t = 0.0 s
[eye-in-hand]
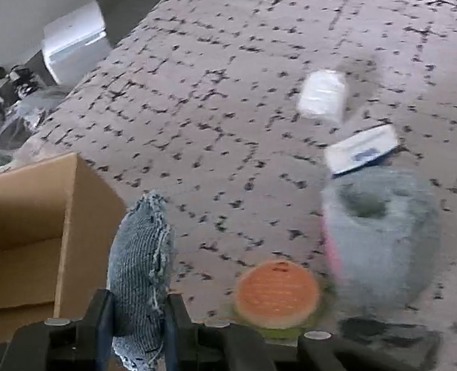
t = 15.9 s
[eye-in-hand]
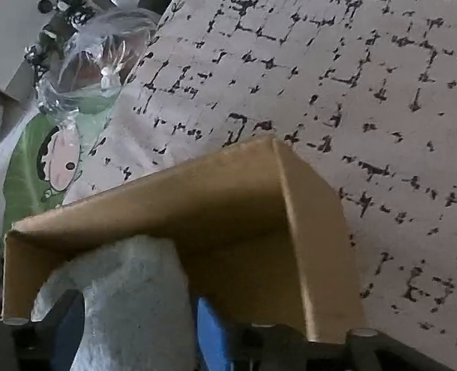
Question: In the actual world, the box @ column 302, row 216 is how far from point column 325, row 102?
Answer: Approximately 12.7cm.

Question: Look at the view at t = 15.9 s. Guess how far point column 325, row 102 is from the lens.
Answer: Approximately 27.1cm.

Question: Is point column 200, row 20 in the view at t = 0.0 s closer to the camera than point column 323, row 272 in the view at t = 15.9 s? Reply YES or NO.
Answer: NO.

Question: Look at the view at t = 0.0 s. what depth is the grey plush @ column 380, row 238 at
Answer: Approximately 25.4cm.

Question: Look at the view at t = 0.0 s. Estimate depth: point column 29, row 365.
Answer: Approximately 7.1cm.

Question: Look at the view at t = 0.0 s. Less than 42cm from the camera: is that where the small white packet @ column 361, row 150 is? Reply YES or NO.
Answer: YES.

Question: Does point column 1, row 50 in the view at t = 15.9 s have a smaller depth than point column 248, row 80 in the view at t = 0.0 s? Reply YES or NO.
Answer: NO.

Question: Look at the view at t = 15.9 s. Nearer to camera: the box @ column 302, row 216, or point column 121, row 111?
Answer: The box @ column 302, row 216.

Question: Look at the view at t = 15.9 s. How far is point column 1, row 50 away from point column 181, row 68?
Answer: Approximately 99.9cm.

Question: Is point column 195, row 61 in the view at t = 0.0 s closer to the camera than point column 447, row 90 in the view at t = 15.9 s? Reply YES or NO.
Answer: NO.

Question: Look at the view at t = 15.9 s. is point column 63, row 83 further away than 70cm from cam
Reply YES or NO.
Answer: YES.

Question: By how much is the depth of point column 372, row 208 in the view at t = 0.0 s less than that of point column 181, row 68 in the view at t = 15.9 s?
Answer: 5.2cm.

